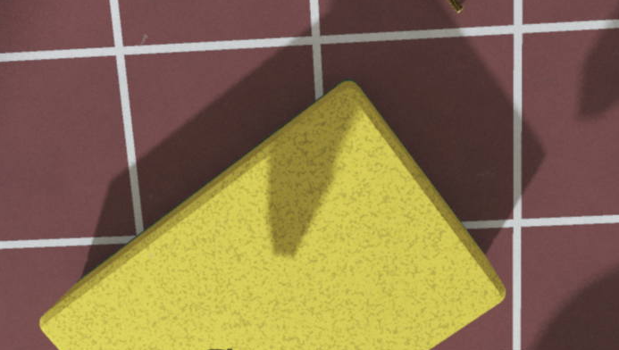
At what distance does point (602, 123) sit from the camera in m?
0.198

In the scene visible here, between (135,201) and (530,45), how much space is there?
127 millimetres

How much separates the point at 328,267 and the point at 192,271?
36mm

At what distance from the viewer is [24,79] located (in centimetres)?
20.3

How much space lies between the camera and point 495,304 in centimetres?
18.0

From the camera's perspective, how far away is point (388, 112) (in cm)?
20.0

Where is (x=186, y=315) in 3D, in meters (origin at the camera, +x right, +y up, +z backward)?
(-0.033, -0.038, -0.184)

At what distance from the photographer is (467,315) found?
0.180 meters

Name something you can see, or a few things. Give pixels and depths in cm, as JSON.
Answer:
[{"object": "sponge", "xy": [288, 262], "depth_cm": 17.9}]

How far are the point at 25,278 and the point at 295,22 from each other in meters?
0.118

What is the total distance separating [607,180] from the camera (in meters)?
0.202

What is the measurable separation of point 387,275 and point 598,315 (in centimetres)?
7.9

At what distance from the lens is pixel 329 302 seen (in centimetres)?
18.1

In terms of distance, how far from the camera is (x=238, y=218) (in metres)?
0.177

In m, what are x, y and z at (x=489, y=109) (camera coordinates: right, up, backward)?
(0.053, 0.019, -0.198)
